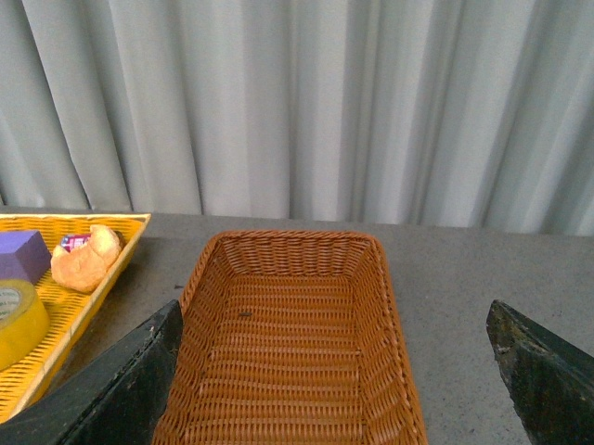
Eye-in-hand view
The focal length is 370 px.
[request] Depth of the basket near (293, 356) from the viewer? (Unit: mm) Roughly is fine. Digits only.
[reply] 416
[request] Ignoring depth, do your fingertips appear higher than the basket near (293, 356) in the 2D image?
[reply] yes
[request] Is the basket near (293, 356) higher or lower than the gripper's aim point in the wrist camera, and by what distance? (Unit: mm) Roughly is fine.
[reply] down: 265
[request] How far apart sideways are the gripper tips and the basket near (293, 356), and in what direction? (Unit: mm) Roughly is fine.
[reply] left: 13
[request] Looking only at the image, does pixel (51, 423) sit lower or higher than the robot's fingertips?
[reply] lower
